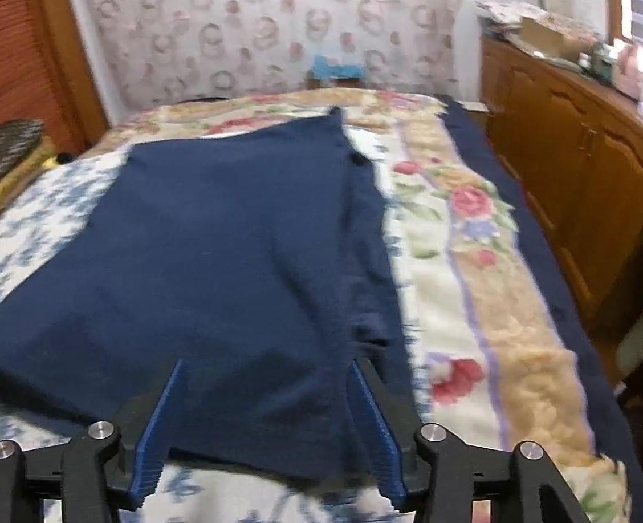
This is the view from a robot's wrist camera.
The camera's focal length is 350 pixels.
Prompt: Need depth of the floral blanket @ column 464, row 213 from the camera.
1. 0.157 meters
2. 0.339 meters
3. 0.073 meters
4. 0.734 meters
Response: 4

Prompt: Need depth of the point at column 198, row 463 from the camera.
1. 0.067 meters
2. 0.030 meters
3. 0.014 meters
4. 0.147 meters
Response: 4

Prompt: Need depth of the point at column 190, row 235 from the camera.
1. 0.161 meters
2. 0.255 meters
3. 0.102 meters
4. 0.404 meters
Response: 2

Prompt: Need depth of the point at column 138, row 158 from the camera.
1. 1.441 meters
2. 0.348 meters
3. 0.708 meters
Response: 2

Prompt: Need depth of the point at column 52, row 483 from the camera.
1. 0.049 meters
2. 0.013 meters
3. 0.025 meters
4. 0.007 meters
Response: 1

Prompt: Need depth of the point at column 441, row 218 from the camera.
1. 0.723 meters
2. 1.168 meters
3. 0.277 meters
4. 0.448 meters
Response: 1

